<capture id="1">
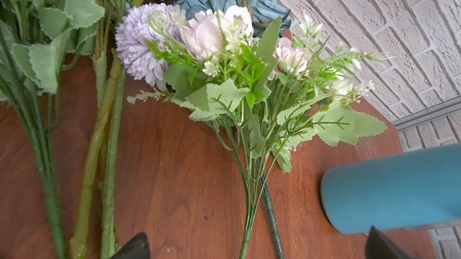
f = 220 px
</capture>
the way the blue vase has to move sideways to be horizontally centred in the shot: left.
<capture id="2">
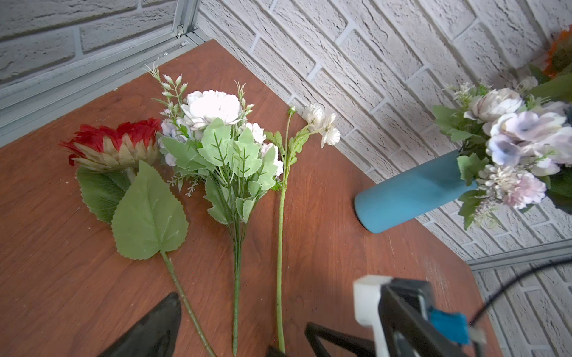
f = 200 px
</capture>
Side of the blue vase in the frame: right.
